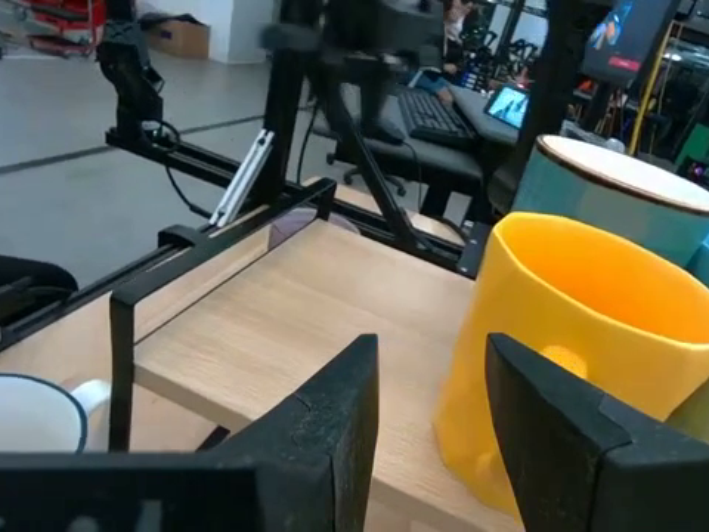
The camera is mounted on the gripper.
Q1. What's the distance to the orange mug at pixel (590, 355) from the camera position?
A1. 13.5 centimetres.

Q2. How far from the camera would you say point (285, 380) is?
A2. 21.8 centimetres.

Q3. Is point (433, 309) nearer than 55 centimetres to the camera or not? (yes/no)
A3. Yes.

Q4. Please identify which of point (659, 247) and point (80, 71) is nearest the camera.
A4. Point (659, 247).

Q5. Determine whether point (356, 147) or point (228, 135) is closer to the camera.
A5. Point (356, 147).

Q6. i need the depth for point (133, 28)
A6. 67.9 centimetres.

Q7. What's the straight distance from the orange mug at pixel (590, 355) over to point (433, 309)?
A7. 16.5 centimetres.

